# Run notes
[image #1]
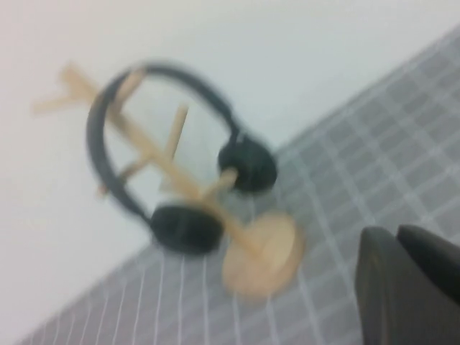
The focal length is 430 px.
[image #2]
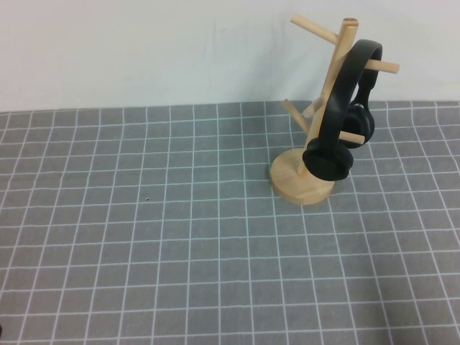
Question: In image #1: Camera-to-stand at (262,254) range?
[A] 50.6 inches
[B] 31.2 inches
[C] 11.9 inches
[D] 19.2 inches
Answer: [D]

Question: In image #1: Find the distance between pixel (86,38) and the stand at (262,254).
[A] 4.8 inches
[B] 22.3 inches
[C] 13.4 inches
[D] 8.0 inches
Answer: [C]

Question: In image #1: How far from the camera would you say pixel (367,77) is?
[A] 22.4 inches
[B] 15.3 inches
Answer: [A]

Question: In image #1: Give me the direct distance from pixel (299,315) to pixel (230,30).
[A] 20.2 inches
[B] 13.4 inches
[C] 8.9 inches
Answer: [B]

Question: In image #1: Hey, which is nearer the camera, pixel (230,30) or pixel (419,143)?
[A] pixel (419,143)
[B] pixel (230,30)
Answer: [A]

